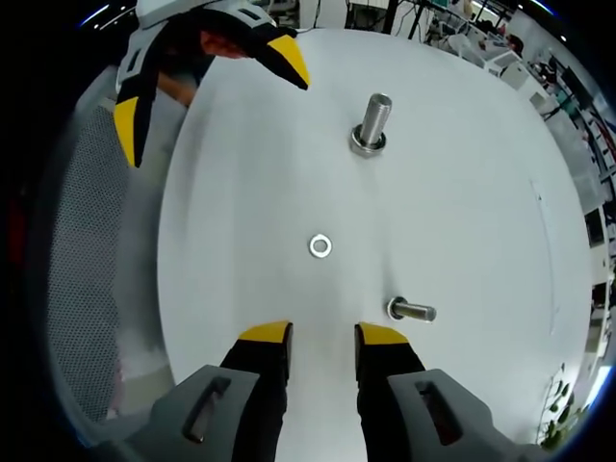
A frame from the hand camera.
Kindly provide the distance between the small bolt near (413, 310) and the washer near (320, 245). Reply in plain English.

~9.0 cm

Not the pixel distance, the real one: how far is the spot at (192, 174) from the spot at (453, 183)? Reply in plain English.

Roughly 29.1 cm in a straight line.

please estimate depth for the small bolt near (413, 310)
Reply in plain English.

Estimated at 11.9 cm.

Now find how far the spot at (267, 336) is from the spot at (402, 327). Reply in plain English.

My estimate is 12.3 cm.

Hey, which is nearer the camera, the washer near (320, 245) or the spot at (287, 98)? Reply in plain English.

It's the washer near (320, 245).

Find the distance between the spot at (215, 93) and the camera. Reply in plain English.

Estimated at 22.3 cm.

